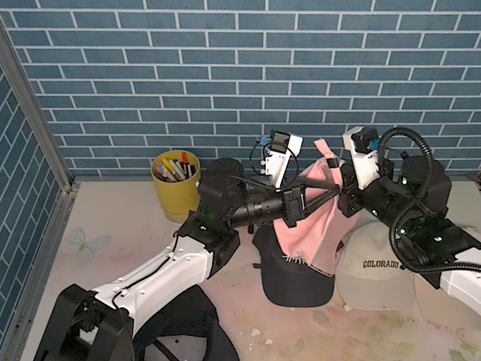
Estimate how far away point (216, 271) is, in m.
0.676
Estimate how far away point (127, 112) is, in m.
1.103
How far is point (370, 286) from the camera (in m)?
1.010
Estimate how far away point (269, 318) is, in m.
0.968
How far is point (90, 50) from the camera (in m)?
0.977
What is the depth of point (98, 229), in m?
1.117
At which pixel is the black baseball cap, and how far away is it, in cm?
(183, 346), 91.6 cm
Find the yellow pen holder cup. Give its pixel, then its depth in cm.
(174, 187), 104.8 cm
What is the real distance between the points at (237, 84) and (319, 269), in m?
0.487
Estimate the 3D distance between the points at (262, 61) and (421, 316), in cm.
67.0
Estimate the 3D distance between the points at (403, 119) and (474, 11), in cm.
28.6
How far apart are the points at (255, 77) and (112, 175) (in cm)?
51.8
